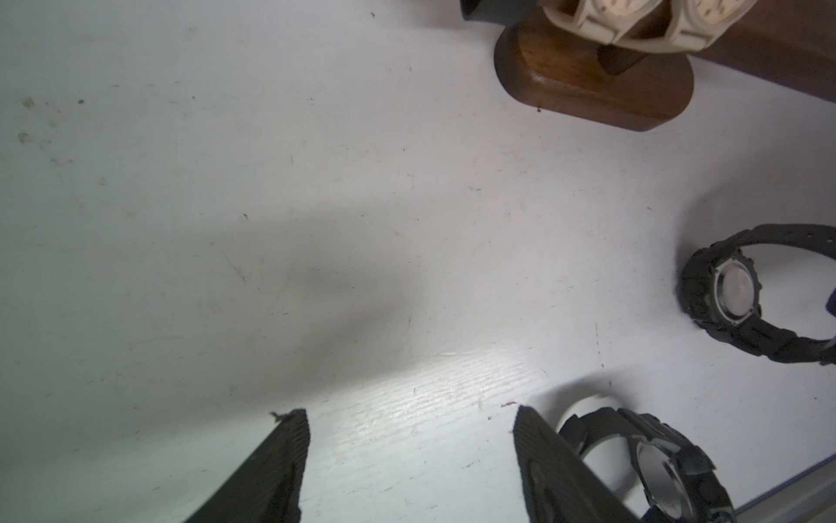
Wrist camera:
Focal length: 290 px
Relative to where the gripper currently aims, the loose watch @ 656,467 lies 13.3 centimetres right and 7.9 centimetres down.
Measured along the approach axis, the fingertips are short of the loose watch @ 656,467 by 3.2 centimetres.
